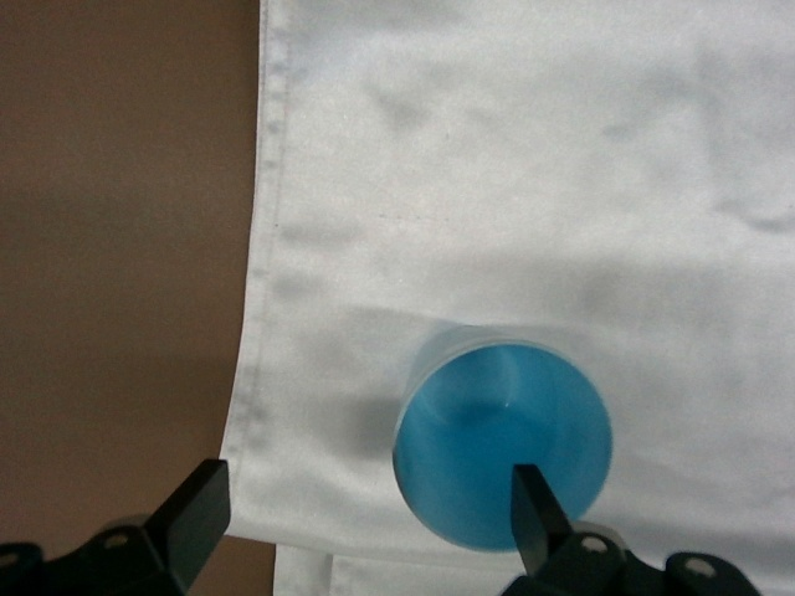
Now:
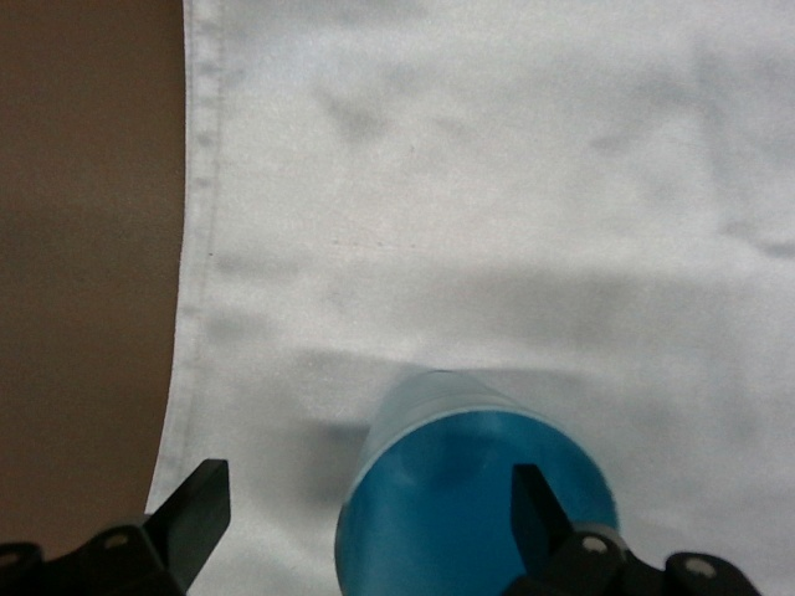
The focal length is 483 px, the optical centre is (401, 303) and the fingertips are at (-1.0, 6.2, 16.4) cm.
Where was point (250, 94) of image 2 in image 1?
[311, 89]
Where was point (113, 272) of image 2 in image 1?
[193, 240]
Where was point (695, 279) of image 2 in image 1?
[690, 250]
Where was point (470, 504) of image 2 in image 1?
[492, 437]
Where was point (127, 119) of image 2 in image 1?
[206, 111]
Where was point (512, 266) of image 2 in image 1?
[531, 237]
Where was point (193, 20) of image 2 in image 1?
[267, 28]
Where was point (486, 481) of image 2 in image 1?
[506, 419]
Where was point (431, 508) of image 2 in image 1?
[460, 439]
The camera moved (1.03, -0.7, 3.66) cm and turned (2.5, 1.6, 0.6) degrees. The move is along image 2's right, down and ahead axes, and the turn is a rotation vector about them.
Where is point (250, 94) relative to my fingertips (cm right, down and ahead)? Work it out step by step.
In image 1: (311, 89)
Lens distortion: small
Without the rotation = (311, 89) rotated by (-2.5, -1.6, -0.6) degrees = (297, 114)
Parallax in x = 297 - 250 = 47 px
Pixels from centre = 297 - 401 = -104 px
Depth = (focal length * move right - pixels from centre * move ahead) / parallax = (483 * 1.03 - (-104) * 3.66) / 47 = (497.49 - (-380.64)) / 47 = 878.13 / 47 = 18.7 cm
Right of the camera = (x - centre x) * depth / focal length = (250 - 401) * 18.7 / 483 = -5.8 cm
Down from the camera = (y - centre y) * depth / focal length = (94 - 303) * 18.7 / 483 = -8.1 cm
From the fingertips = (right, down, depth) - fingertips = (-5.8, -8.1, 18.7) - (-1.0, 6.2, 16.4) = (-4.8, -14.3, 2.3) cm
Between the fingers? no
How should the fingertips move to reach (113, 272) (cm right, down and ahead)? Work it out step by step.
In image 1: (193, 240)
Lens distortion: small
Without the rotation = (193, 240) rotated by (-2.5, -1.6, -0.6) degrees = (177, 263)
Parallax in x = 177 - 113 = 64 px
Pixels from centre = 177 - 401 = -224 px
Depth = (focal length * move right - pixels from centre * move ahead) / parallax = (483 * 1.03 - (-224) * 3.66) / 64 = (497.49 - (-819.84)) / 64 = 1317.33 / 64 = 20.6 cm
Right of the camera = (x - centre x) * depth / focal length = (113 - 401) * 20.6 / 483 = -12.3 cm
Down from the camera = (y - centre y) * depth / focal length = (272 - 303) * 20.6 / 483 = -1.3 cm
From the fingertips = (right, down, depth) - fingertips = (-12.3, -1.3, 20.6) - (-1.0, 6.2, 16.4) = (-11.3, -7.5, 4.2) cm
Between the fingers? no
